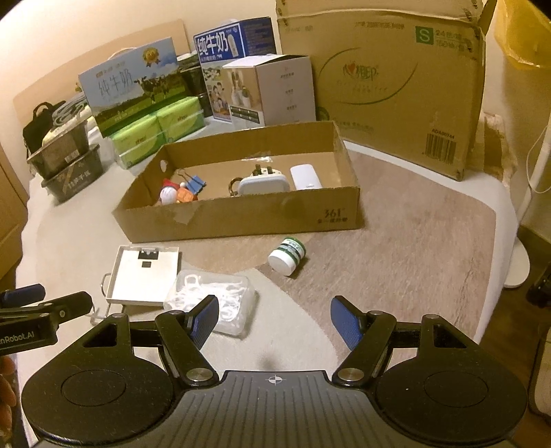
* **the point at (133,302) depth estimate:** 250 millimetres
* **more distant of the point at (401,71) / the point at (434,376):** The point at (401,71)
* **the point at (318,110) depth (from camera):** 488 millimetres
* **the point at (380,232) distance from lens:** 305 millimetres
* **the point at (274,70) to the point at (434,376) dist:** 464 millimetres
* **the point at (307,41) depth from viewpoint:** 387 millimetres
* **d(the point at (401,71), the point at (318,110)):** 211 millimetres
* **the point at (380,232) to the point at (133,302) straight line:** 307 millimetres
